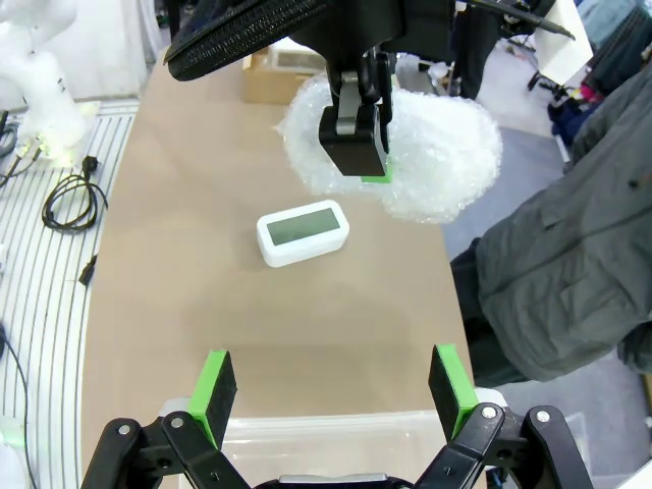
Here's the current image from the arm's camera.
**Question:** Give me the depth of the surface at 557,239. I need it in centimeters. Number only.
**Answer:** 54.0

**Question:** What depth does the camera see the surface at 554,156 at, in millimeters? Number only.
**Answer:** 2311

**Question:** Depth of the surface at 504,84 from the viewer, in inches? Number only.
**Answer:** 103.3

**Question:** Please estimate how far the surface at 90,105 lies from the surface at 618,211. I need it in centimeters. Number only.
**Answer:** 120.6

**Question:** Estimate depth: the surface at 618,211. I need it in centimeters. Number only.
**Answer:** 42.0

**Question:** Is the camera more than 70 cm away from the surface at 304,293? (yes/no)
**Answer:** No.

